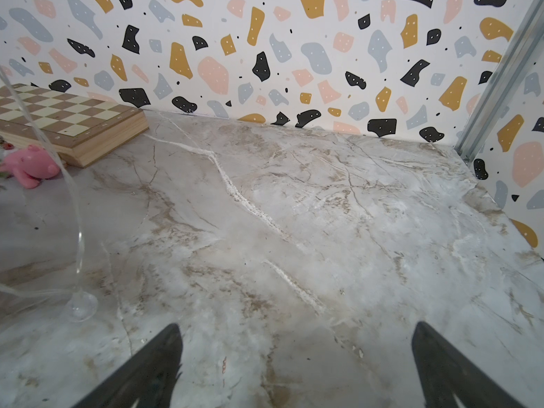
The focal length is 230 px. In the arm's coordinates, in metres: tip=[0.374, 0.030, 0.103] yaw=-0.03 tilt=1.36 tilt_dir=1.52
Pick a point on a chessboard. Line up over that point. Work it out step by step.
Chessboard: at (88, 127)
Going straight down, the gripper lands at: (287, 401)
Gap right in the image ≈ -0.277 m
Gap up in the image ≈ 0.256 m
Image right, in the arm's axes = (cos(yaw), sin(yaw)) = (cos(-0.03), sin(-0.03)) = (1.000, -0.030)
Image up, in the arm's axes = (-sin(yaw), cos(yaw)) = (0.030, 1.000)
Move = gap right * image right + gap up * image up = -0.277 * (1.000, -0.030) + 0.256 * (0.030, 1.000) = (-0.269, 0.264) m
Target = tip + move = (0.374, 0.030) + (-0.269, 0.264) = (0.105, 0.294) m
Distance to move = sqrt((-0.269)^2 + 0.264^2) = 0.377 m
Lined up to begin with (within 0.02 m)? 0.377 >= 0.02, so no
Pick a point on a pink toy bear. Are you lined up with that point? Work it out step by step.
Pink toy bear: at (30, 164)
Going straight down, the gripper lands at: (287, 401)
Gap right in the image ≈ -0.298 m
Gap up in the image ≈ 0.184 m
Image right, in the arm's axes = (cos(yaw), sin(yaw)) = (cos(-0.03), sin(-0.03)) = (1.000, -0.030)
Image up, in the arm's axes = (-sin(yaw), cos(yaw)) = (0.030, 1.000)
Move = gap right * image right + gap up * image up = -0.298 * (1.000, -0.030) + 0.184 * (0.030, 1.000) = (-0.292, 0.193) m
Target = tip + move = (0.374, 0.030) + (-0.292, 0.193) = (0.082, 0.223) m
Distance to move = sqrt((-0.292)^2 + 0.193^2) = 0.350 m
Lined up (within 0.02 m)? 0.350 >= 0.02, so no
